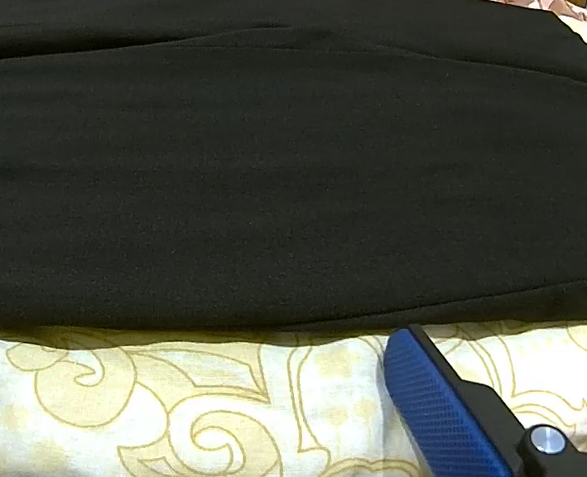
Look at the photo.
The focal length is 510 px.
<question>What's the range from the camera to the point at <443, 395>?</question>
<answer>roughly 0.097 m</answer>
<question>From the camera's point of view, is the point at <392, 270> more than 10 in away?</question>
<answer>no</answer>
